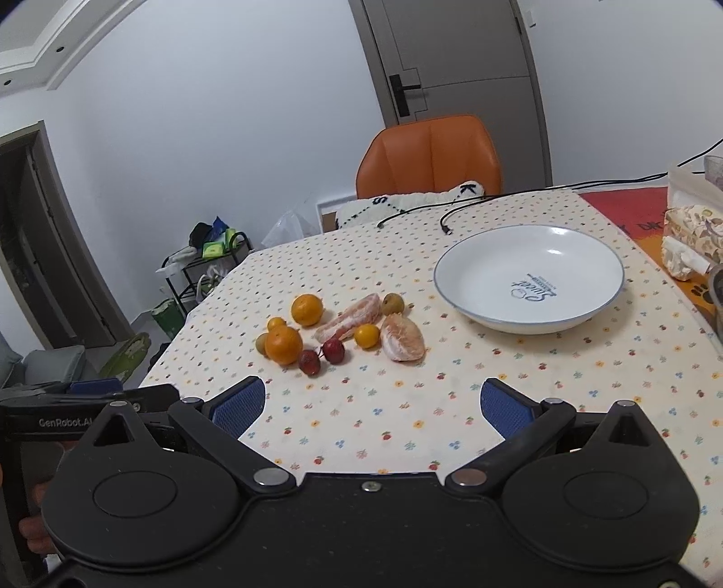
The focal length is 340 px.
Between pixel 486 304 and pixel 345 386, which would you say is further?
pixel 486 304

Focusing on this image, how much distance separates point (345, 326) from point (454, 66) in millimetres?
1680

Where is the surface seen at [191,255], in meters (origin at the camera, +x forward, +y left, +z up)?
(1.900, 1.136, 0.271)

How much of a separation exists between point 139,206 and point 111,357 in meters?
1.247

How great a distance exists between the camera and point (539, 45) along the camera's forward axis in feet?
3.841

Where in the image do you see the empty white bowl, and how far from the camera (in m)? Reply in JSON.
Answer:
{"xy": [479, 253], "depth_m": 0.398}

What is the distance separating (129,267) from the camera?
2.221 metres

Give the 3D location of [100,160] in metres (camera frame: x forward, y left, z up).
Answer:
(1.743, 2.028, 1.029)

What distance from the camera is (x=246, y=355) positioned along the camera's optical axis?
0.385 metres

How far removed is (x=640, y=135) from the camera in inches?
29.13

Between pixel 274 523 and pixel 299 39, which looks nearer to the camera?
pixel 274 523

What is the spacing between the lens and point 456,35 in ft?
4.295

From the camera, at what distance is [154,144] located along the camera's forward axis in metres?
1.707

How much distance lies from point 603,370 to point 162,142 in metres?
2.384

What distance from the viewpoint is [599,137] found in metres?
1.008

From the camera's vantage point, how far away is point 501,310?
32.7cm

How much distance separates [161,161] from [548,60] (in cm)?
232.7

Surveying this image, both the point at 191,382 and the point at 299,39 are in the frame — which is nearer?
the point at 191,382
